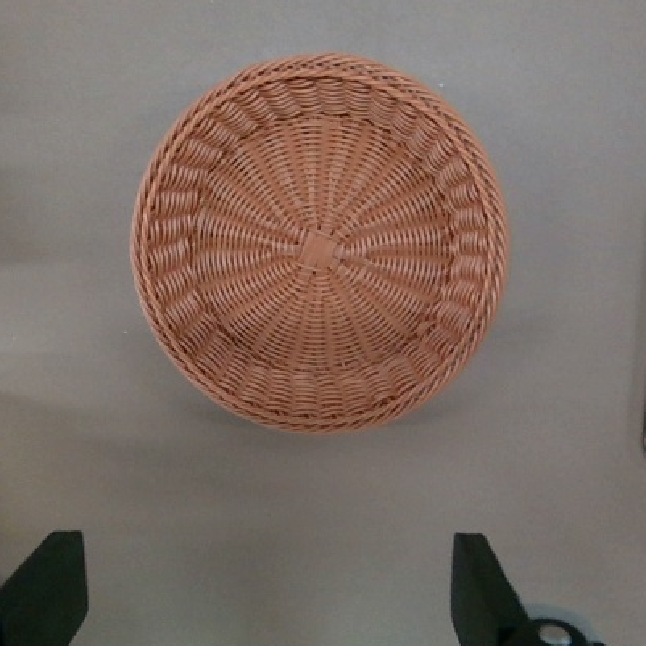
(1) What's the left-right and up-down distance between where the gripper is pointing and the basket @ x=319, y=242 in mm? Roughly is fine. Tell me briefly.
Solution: Correction is 14 mm to the right and 74 mm up.
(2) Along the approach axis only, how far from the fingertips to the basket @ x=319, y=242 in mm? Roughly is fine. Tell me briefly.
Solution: The basket @ x=319, y=242: 378 mm.
